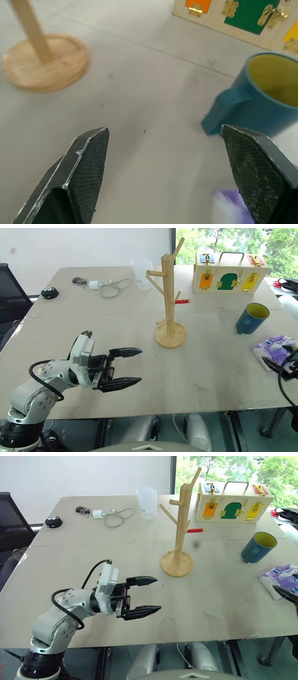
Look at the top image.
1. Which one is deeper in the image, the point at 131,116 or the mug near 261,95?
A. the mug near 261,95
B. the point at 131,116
B.
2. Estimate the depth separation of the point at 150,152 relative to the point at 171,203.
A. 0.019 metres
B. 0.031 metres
B.
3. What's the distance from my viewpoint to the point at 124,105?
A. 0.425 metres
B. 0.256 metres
B.
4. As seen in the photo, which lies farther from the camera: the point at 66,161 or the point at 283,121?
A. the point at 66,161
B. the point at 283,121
B.
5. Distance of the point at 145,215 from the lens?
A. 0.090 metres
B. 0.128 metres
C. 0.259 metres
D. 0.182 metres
D.
